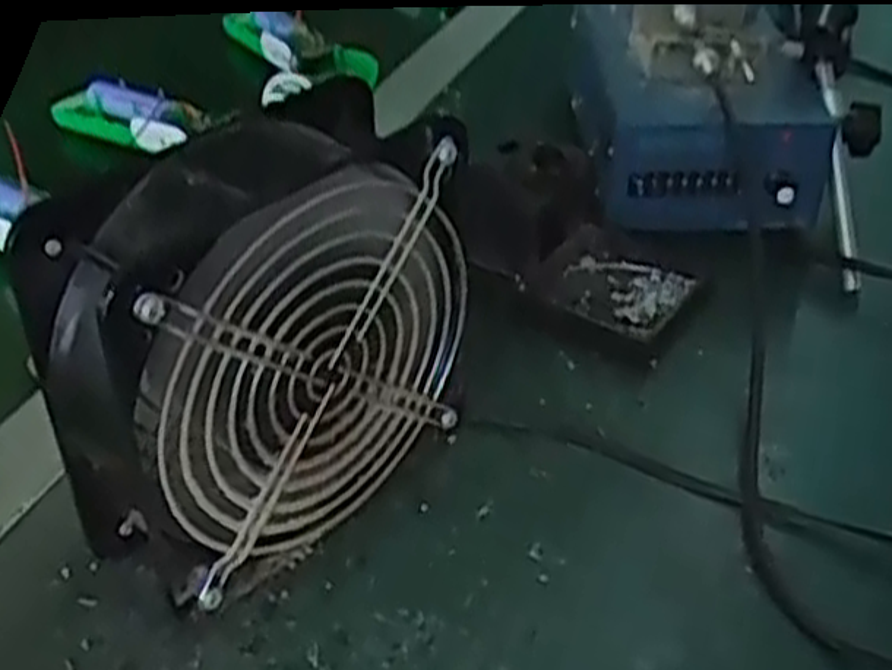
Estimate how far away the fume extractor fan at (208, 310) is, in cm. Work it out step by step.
Endpoints: (51, 423), (461, 249)
Physical size ≈ 14.5 cm
Apparent size = √((461 - 51)² + (423 - 249)²) = 445 px
Focal length ≈ 1130 px
Depth = focal length × physical size / apparent size = 1130 × 14.5 / 445 = 36.8 cm
